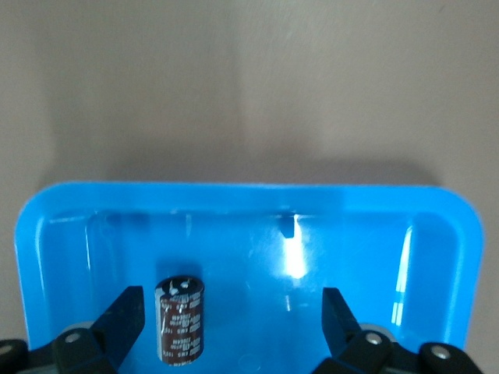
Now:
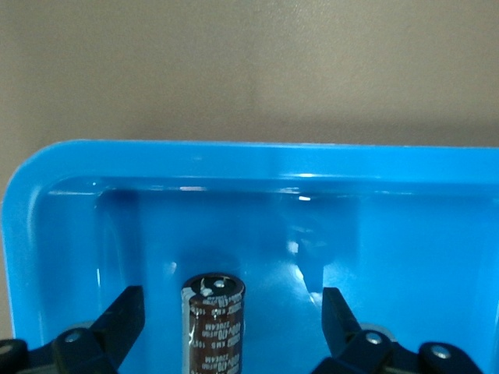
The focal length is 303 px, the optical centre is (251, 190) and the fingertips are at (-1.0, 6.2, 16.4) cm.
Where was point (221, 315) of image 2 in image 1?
[184, 308]
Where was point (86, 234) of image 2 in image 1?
[81, 248]
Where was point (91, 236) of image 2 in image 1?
[85, 249]
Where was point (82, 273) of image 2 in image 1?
[78, 279]
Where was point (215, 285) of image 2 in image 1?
[181, 286]
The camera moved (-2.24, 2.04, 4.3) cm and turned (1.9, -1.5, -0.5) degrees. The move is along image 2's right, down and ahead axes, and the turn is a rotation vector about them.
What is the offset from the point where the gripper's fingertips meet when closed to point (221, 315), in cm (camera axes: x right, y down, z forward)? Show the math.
Same point in image 1: (184, 308)
Lens distortion: small
With the camera's turn undone = (184, 308) rotated by (-1.9, 1.5, 0.5) degrees = (190, 318)
Parallax in x = 190 - 221 = -31 px
Pixels from centre = 190 - 251 = -61 px
Depth = (focal length * move right - pixels from centre * move ahead) / parallax = (303 * (-2.24) - (-61) * 4.3) / (-31) = (-678.72 - (-262.3)) / (-31) = -416.42 / (-31) = 13.4 cm
Right of the camera = (x - centre x) * depth / focal length = (221 - 251) * 13.4 / 303 = -1.3 cm
Down from the camera = (y - centre y) * depth / focal length = (315 - 190) * 13.4 / 303 = 5.5 cm
From the fingertips = (right, down, depth) - fingertips = (-1.3, 5.5, 13.4) - (-1.0, 6.2, 16.4) = (-0.3, -0.7, -3.0) cm
Is that point where the fingertips would close? maybe
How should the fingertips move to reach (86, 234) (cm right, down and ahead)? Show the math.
Same point in image 1: (81, 248)
Lens distortion: small
With the camera's turn undone = (81, 248) rotated by (-1.9, 1.5, 0.5) degrees = (90, 256)
Parallax in y = 256 - 234 = 22 px
Pixels from centre = 256 - 190 = 66 px
Depth = (focal length * move down - pixels from centre * move ahead) / parallax = (303 * 2.04 - 66 * 4.3) / 22 = (618.12 - 283.8) / 22 = 334.32 / 22 = 15.2 cm
Right of the camera = (x - centre x) * depth / focal length = (86 - 251) * 15.2 / 303 = -8.3 cm
Down from the camera = (y - centre y) * depth / focal length = (234 - 190) * 15.2 / 303 = 2.2 cm
From the fingertips = (right, down, depth) - fingertips = (-8.3, 2.2, 15.2) - (-1.0, 6.2, 16.4) = (-7.3, -4.0, -1.2) cm
Is that point where the fingertips would close? no
